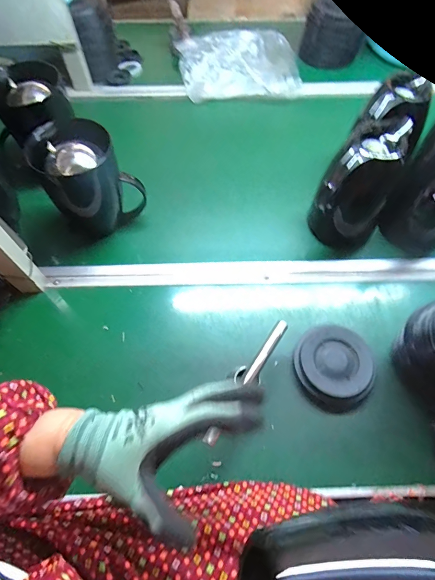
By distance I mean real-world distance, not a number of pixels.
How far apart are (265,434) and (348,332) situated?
0.205m

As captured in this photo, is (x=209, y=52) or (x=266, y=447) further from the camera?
(x=209, y=52)

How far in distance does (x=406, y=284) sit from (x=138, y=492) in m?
0.558

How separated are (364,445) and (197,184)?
55.5 centimetres

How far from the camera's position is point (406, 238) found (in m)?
0.654

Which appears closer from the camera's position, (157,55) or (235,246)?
(235,246)

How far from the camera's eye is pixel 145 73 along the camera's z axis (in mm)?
1139

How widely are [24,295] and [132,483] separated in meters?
0.459

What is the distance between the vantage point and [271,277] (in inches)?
25.11

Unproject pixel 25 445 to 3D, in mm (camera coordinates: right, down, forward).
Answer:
(-166, 134, 299)

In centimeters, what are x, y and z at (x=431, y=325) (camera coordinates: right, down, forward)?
(28.2, 4.7, 45.7)

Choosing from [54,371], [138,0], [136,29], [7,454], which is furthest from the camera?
[138,0]

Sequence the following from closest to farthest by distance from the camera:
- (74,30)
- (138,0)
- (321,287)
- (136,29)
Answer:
(321,287) < (74,30) < (136,29) < (138,0)

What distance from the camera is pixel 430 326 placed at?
0.458 m

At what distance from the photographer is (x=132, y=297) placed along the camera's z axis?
61.7 cm

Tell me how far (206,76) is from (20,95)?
1.434 feet

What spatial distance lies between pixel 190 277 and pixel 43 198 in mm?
375

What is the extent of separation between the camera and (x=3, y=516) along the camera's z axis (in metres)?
0.383

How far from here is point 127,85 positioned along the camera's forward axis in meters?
0.883

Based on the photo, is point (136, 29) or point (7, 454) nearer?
point (7, 454)

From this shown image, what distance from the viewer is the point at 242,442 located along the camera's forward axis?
1.654 feet

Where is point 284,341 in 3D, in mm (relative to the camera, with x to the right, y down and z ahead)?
(109, 84, 564)

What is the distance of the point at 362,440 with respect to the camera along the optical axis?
0.499m
